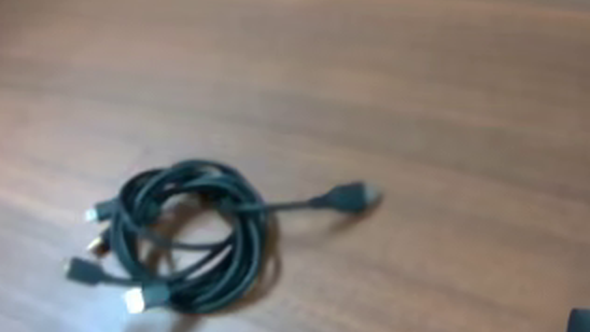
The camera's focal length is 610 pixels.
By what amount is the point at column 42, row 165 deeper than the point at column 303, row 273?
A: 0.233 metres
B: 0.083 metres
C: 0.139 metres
C: 0.139 metres
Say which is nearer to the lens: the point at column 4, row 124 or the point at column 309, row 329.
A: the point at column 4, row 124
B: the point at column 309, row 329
B: the point at column 309, row 329
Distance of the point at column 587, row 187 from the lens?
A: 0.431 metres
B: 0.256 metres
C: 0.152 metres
A: 0.431 metres
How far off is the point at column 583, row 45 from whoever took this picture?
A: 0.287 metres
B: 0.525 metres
B: 0.525 metres
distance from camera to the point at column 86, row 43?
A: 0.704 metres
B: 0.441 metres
A: 0.704 metres
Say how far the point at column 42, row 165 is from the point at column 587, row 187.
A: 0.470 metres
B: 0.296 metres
A: 0.470 metres
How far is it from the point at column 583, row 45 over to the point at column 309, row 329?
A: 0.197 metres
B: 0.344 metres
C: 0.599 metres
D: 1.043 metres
B: 0.344 metres
